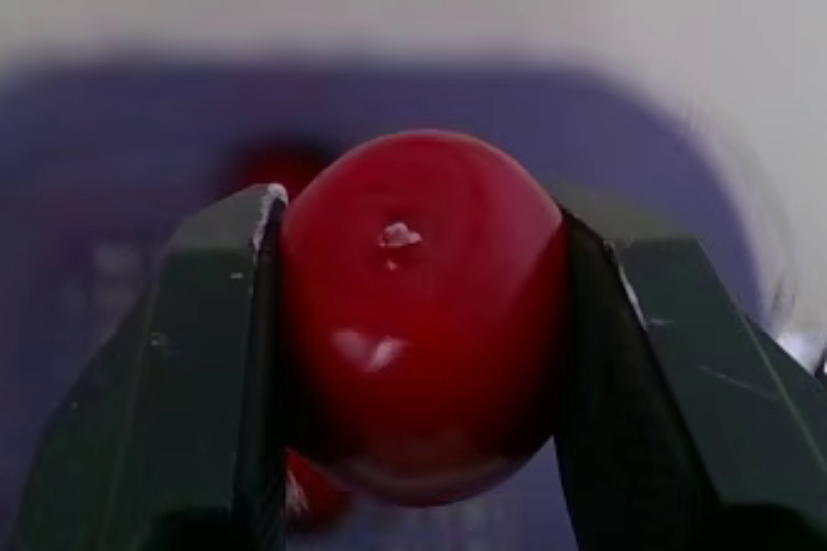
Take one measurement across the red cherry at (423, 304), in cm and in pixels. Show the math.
Physical size: about 3.1 cm
Edge pixels: (423, 132), (423, 505)
Apparent size = 505 - 132 = 373 px
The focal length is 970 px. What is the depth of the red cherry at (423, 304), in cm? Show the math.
Distance from the camera = focal length * physical size / apparent size = 970 * 3.1 / 373 = 8.1 cm
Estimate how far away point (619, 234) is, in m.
0.077
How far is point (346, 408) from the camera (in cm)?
7.5
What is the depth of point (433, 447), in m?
0.075
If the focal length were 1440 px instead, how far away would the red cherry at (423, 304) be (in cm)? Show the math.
Distance from the camera = focal length * physical size / apparent size = 1440 * 3.1 / 373 = 12.0 cm
